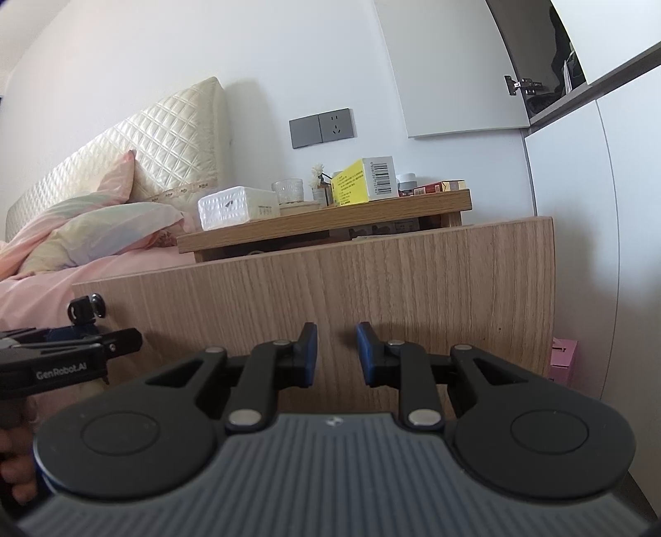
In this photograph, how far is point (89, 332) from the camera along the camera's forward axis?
197 millimetres

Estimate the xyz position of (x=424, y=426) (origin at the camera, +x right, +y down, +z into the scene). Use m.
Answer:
(0.018, 0.034, 0.053)

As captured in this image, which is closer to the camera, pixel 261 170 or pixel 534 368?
pixel 534 368

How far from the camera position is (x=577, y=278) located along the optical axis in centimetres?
51.6

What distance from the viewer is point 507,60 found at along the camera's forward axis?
62.6 centimetres

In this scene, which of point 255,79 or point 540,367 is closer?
point 540,367

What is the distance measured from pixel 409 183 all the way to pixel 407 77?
0.299 metres

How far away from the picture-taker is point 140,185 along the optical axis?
0.759 m

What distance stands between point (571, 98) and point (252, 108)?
0.829m

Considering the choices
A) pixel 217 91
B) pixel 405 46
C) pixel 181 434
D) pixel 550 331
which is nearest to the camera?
pixel 181 434

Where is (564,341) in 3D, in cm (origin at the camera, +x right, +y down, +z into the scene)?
(50.0, 18.3, 51.6)

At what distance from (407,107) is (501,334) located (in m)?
0.731

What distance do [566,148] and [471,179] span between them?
285mm

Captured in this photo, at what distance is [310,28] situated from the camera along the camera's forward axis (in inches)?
29.21

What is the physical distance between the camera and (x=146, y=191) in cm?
75.5

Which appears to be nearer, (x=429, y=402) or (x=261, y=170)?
(x=429, y=402)

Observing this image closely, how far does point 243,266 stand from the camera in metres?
0.156

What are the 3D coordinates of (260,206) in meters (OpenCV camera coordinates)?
(-0.119, -0.081, 0.476)

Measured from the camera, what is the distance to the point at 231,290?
0.160 meters

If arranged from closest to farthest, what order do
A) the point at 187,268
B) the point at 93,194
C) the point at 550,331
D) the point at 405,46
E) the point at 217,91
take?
the point at 550,331 < the point at 187,268 < the point at 93,194 < the point at 405,46 < the point at 217,91

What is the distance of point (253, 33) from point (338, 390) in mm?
1041

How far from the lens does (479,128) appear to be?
2.250ft

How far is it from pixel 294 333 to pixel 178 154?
0.773m
